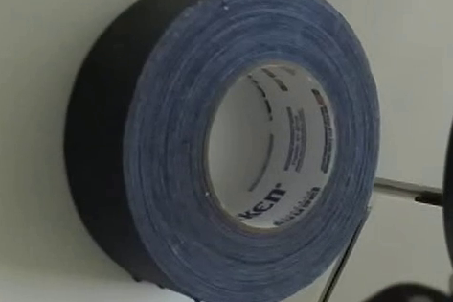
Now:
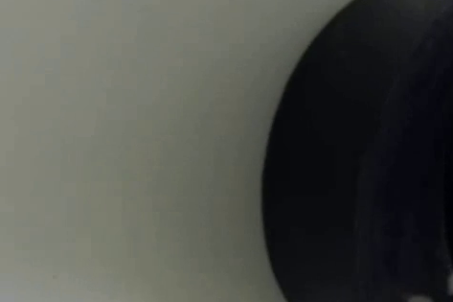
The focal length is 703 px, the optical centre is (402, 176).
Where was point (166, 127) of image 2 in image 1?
out of view
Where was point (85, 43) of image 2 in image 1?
out of view
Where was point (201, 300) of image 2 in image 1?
[20, 242]
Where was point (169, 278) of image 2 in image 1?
out of view
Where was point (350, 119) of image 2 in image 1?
[116, 94]
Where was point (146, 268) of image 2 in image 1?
out of view
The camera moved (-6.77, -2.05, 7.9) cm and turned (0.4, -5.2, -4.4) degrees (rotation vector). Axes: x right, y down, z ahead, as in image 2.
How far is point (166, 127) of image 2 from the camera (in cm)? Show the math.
Same point in image 1: out of view, so can't triangulate
Depth by eye ≈ 20.1 cm
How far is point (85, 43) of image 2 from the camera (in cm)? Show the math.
Same point in image 1: out of view, so can't triangulate
Depth by eye ≈ 18.1 cm
